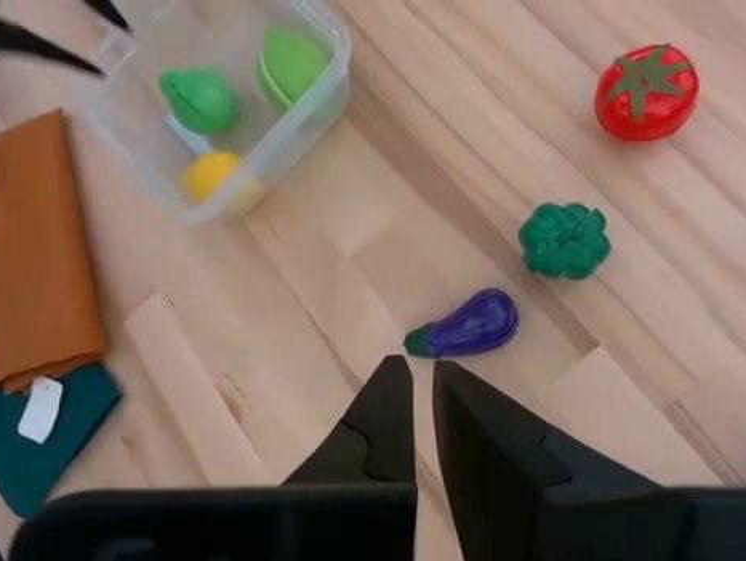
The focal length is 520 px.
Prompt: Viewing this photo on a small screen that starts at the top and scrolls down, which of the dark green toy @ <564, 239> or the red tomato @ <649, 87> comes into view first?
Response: the red tomato

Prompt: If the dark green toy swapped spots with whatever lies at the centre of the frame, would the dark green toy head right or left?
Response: left

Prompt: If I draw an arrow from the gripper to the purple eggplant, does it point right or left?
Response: right

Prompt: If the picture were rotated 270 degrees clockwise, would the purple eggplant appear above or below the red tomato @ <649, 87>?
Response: below

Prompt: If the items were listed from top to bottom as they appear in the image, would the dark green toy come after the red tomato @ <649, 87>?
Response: yes

